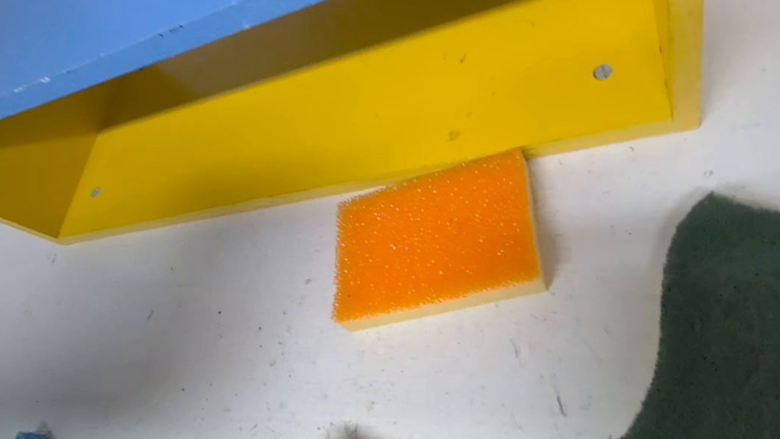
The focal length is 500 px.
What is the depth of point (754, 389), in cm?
17.9
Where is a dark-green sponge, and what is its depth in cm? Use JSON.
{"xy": [767, 282], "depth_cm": 19.1}
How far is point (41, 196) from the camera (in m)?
0.422
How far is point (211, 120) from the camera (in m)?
0.405
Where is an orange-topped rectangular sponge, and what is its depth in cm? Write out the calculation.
Pixel: (436, 245)
Endpoints: (417, 178), (444, 310)
Apparent span = √((444 - 417)² + (310 - 178)²) = 135 px
Physical span ≈ 7.2 cm
Distance = focal length · physical span / apparent span = 500 · 7.2 / 135 = 26.7 cm
